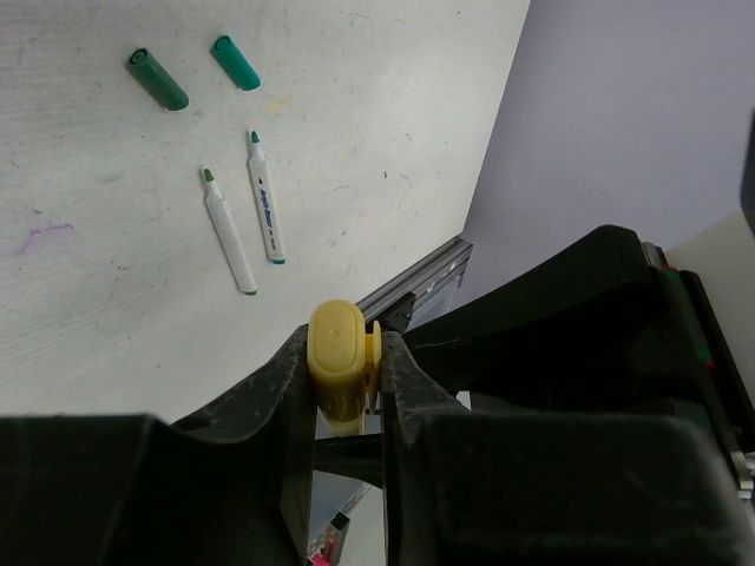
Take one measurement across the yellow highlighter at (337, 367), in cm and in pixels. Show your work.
Physical size ≈ 1.8 cm
Endpoints: (309, 367), (379, 367)
Size in pixels = 379 - 309 = 70 px
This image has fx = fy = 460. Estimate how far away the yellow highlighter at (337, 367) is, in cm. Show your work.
Depth = focal length × physical size / size in pixels = 460 × 1.8 / 70 = 11.8 cm
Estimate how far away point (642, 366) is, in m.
0.126
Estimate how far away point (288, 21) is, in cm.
27.9
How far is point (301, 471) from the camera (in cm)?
11.1
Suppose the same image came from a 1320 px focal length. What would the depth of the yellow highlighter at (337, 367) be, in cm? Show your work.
Depth = focal length × physical size / size in pixels = 1320 × 1.8 / 70 = 33.9 cm
